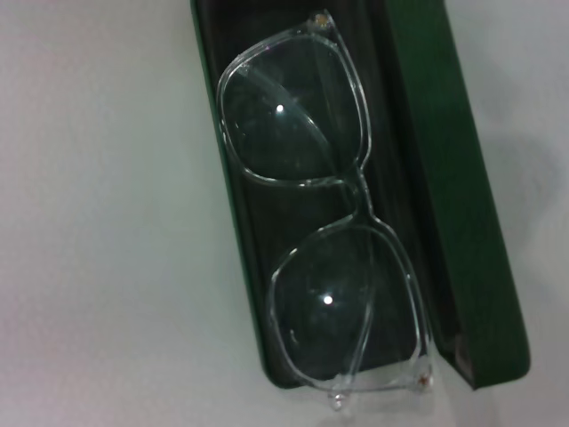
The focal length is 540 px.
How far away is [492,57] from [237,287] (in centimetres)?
14.6

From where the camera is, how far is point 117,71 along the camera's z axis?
0.647 feet

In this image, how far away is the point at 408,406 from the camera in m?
0.20

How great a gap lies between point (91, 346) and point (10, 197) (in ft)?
0.19

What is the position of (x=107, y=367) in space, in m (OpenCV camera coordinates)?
(-0.062, 0.052, 0.183)

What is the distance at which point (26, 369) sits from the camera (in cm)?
17.8

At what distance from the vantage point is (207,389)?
0.621ft

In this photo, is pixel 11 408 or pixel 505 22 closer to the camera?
pixel 11 408

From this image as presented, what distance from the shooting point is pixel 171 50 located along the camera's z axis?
0.663 ft

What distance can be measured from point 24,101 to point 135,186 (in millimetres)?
48

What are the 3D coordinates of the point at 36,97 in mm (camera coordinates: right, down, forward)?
(-89, -41, 190)

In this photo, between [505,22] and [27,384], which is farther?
[505,22]

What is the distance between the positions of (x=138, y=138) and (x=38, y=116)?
0.111 feet

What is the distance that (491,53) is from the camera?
9.11 inches

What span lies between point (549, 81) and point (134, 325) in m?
0.20

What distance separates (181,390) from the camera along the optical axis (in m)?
0.19

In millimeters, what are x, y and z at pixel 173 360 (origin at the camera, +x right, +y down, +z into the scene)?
(-41, 51, 188)

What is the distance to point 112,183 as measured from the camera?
0.628 ft

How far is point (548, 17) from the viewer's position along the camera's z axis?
0.787 ft
